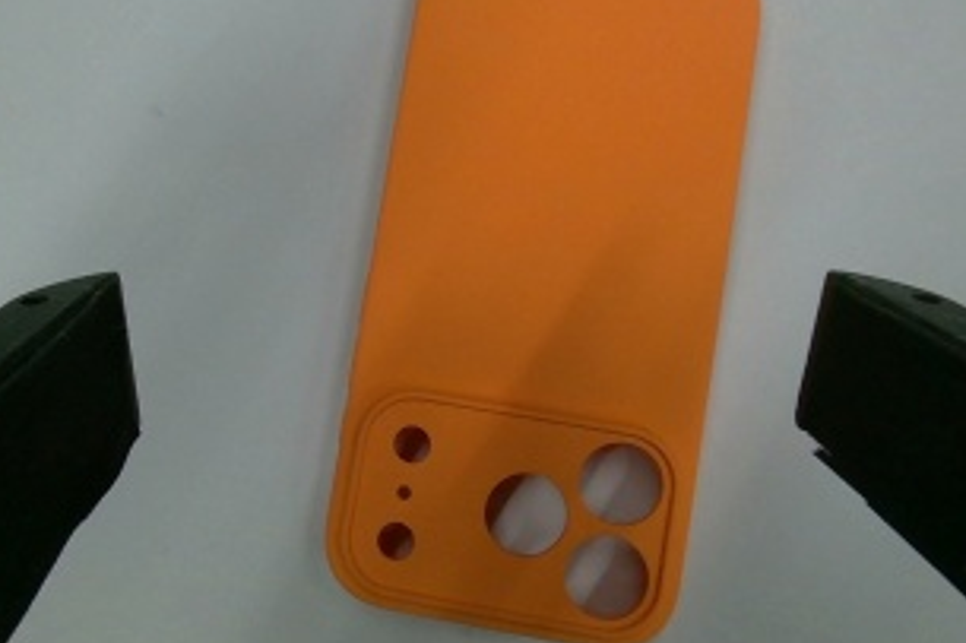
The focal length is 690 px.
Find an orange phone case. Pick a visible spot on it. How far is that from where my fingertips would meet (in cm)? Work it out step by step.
Where the fingertips would meet: at (485, 310), depth ~ 11.2 cm
Orange phone case: at (543, 299), depth ~ 14.9 cm
Forward = object depth - fingertip depth = 14.9 - 11.2 = 3.7 cm
Right of the fingertips ~ 1.6 cm
Down from the fingertips ~ -0.2 cm
Total distance = sqrt(forward**2 + right**2 + down**2) = sqrt(3.7**2 + 1.6**2 + (-0.2)**2) = 4.0 cm
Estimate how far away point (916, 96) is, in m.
0.159
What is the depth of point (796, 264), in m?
0.158
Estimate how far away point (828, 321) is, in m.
0.086
